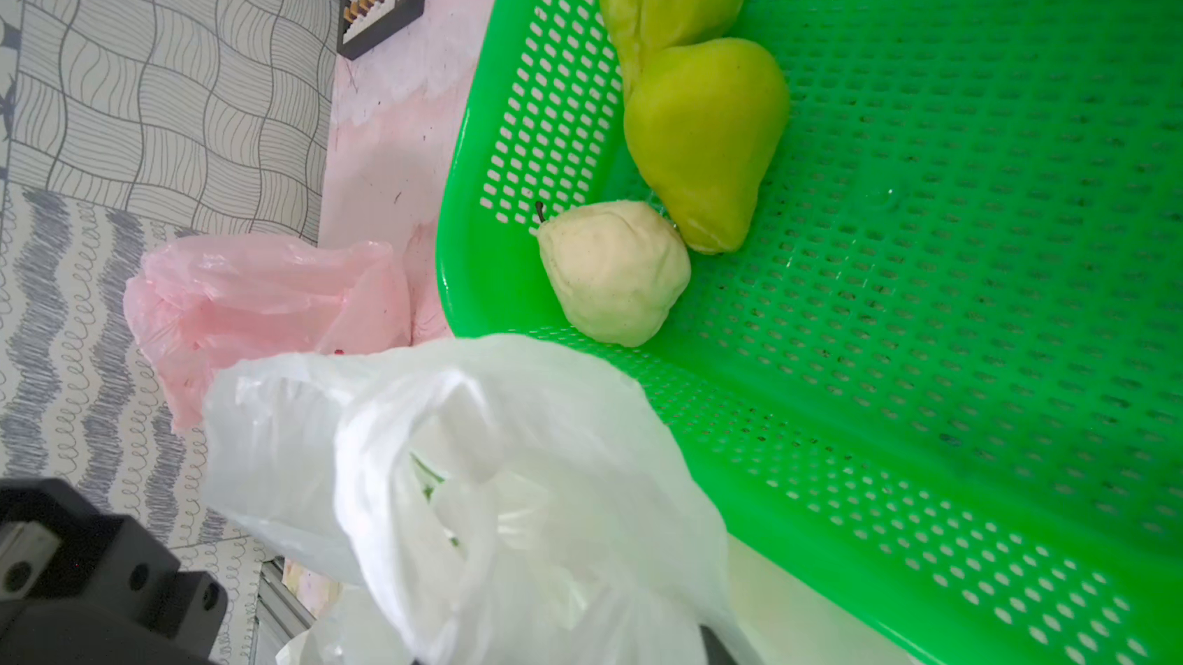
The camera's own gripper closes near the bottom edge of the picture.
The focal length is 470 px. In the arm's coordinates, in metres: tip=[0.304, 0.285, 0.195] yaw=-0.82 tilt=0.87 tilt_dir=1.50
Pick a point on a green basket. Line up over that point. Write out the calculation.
Green basket: at (941, 384)
Going straight down, the gripper lands at: (567, 656)
Gap right in the image: about 0.063 m
Gap up in the image: about 0.067 m
Image right, in the arm's axes = (cos(yaw), sin(yaw)) = (cos(-0.82), sin(-0.82)) = (0.682, -0.731)
Image up, in the arm's axes = (-sin(yaw), cos(yaw)) = (0.731, 0.682)
Move = gap right * image right + gap up * image up = 0.063 * (0.682, -0.731) + 0.067 * (0.731, 0.682) = (0.092, 0.000) m
New position = tip + move = (0.304, 0.285) + (0.092, 0.000) = (0.396, 0.285) m
Length of the move = sqrt(0.092^2 + 0.000^2) = 0.092 m
Lined up before the move (within 0.02 m)? 0.092 >= 0.02, so no
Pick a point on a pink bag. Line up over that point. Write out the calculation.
Pink bag: at (247, 297)
Going straight down, the gripper lands at: (567, 656)
Gap right in the image: about -0.330 m
Gap up in the image: about 0.143 m
Image right, in the arm's axes = (cos(yaw), sin(yaw)) = (cos(-0.82), sin(-0.82)) = (0.682, -0.731)
Image up, in the arm's axes = (-sin(yaw), cos(yaw)) = (0.731, 0.682)
Move = gap right * image right + gap up * image up = -0.330 * (0.682, -0.731) + 0.143 * (0.731, 0.682) = (-0.121, 0.339) m
New position = tip + move = (0.304, 0.285) + (-0.121, 0.339) = (0.183, 0.624) m
Length of the move = sqrt((-0.121)^2 + 0.339^2) = 0.360 m
Lined up before the move (within 0.02 m)? 0.360 >= 0.02, so no
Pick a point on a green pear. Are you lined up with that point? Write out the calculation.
Green pear: at (708, 105)
Going straight down, the gripper lands at: (567, 656)
Gap right in the image: about -0.005 m, ignoring height (the point only appears right of the landing spot because of the viewpoint)
Gap up in the image: about 0.176 m
Image right, in the arm's axes = (cos(yaw), sin(yaw)) = (cos(-0.82), sin(-0.82)) = (0.682, -0.731)
Image up, in the arm's axes = (-sin(yaw), cos(yaw)) = (0.731, 0.682)
Move = gap right * image right + gap up * image up = -0.005 * (0.682, -0.731) + 0.176 * (0.731, 0.682) = (0.125, 0.124) m
New position = tip + move = (0.304, 0.285) + (0.125, 0.124) = (0.429, 0.409) m
Length of the move = sqrt(0.125^2 + 0.124^2) = 0.176 m
Lined up (within 0.02 m)? 0.176 >= 0.02, so no
